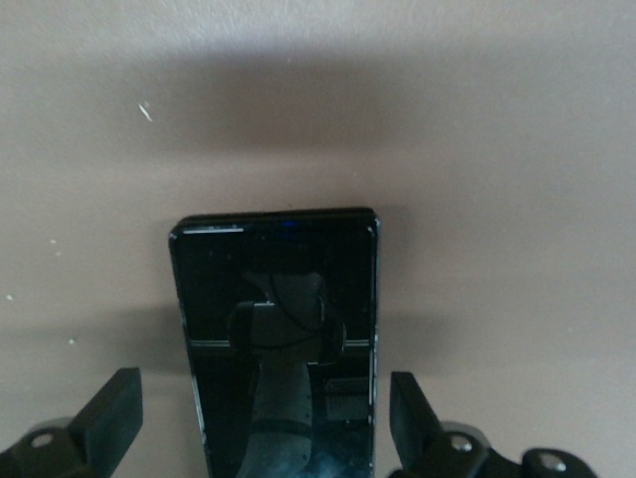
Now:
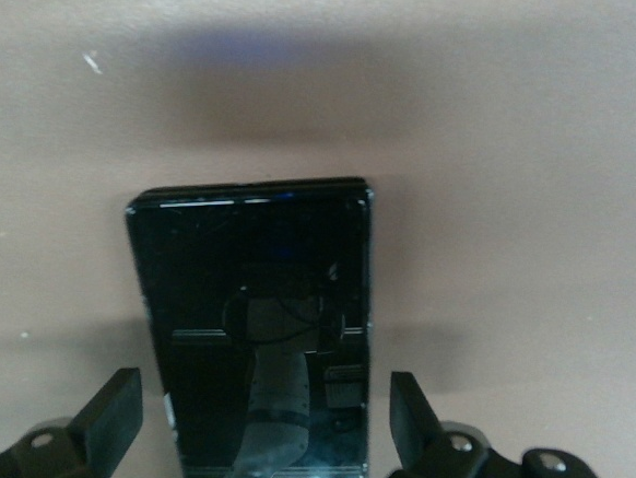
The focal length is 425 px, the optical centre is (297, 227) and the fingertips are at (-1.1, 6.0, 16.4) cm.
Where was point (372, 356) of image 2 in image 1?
[376, 360]
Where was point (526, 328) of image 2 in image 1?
[518, 315]
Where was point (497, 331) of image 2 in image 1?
[491, 318]
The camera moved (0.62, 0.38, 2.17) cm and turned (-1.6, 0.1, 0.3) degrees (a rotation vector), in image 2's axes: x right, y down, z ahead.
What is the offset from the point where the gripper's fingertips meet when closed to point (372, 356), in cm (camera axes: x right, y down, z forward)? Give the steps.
In image 1: (376, 360)
Lens distortion: small
Corrected for the turn = (376, 360) rotated by (1.6, -0.1, -0.3) degrees = (375, 347)
Parallax in y = 347 - 356 = -9 px, too small to triangulate
Depth by eye: about 15.4 cm
Right of the camera = (x - centre x) * depth / focal length = (372 - 297) * 15.4 / 425 = 2.7 cm
Down from the camera = (y - centre y) * depth / focal length = (356 - 227) * 15.4 / 425 = 4.7 cm
From the fingertips = (right, down, depth) - fingertips = (2.7, 4.7, 15.4) - (-1.1, 6.0, 16.4) = (3.8, -1.3, -1.0) cm
If I closed now, would that point be between the fingertips? maybe
